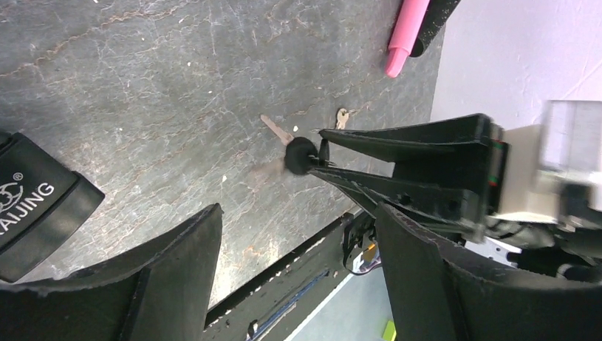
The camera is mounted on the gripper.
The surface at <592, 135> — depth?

15 centimetres

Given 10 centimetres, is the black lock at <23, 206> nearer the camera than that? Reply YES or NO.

NO

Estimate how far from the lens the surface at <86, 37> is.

17 centimetres

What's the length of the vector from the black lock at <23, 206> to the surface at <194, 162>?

11 centimetres

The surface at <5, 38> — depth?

15 centimetres

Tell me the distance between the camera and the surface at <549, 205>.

17 centimetres

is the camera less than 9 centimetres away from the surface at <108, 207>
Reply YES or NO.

NO

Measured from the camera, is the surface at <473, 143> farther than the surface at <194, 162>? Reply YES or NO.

NO

